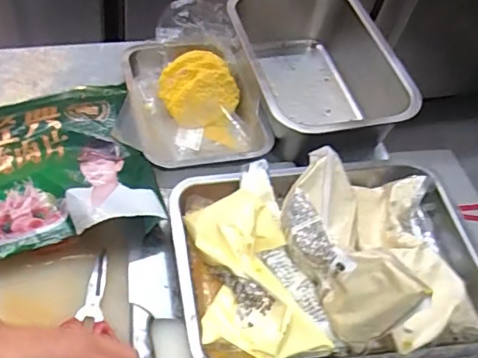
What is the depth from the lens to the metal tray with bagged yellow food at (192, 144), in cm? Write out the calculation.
Opposite edges: (116, 125), (269, 125)
True span across the line of sight ≈ 23.2 cm
Apparent span = 269 − 116 = 153 px
Focal length ≈ 510 px
Distance from the camera = focal length × true span ÷ apparent span = 510 × 23.2 ÷ 153 = 77.3 cm
